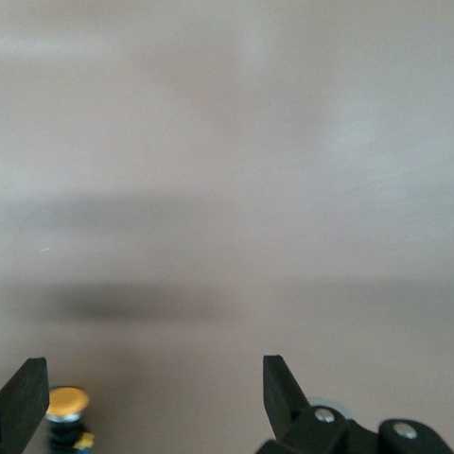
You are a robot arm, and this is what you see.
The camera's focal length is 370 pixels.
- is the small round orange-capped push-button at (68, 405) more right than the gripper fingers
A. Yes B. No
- B. No
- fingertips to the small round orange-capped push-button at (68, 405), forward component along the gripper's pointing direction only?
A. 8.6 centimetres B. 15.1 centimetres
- B. 15.1 centimetres
